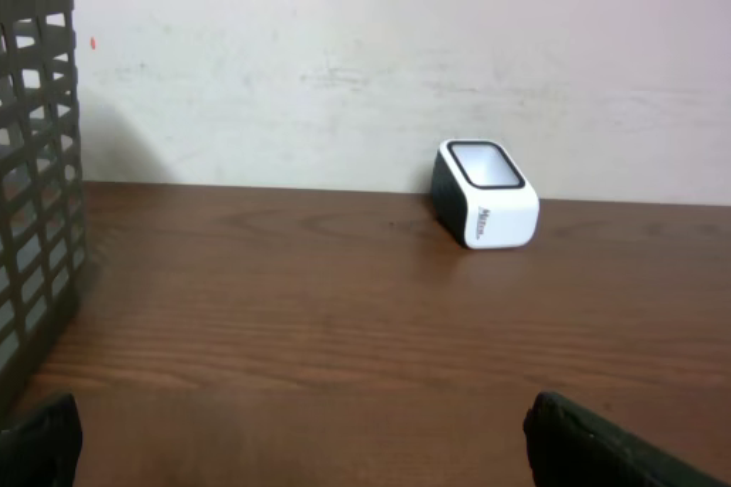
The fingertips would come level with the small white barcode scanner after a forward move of 0.388m.
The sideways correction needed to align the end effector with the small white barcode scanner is 0.192m to the right.
